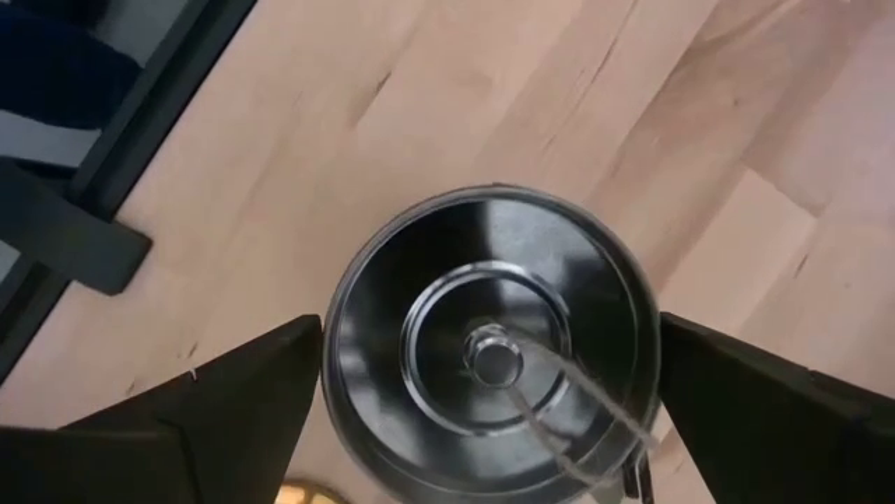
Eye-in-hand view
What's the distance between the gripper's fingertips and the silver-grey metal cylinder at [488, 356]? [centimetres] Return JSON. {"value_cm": 1.3}
